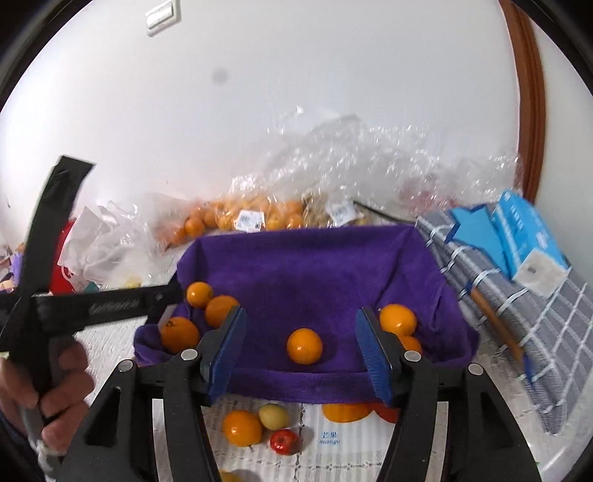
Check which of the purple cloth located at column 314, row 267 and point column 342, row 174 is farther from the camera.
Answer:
point column 342, row 174
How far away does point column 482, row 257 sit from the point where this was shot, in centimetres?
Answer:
approx. 20.9 cm
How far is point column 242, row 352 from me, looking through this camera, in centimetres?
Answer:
approx. 21.0 cm
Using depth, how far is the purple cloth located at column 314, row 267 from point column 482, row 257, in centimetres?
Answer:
approx. 21.7 cm
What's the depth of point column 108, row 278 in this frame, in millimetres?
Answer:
approx. 350 mm
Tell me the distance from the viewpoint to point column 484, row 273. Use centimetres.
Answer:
approx. 18.1 cm
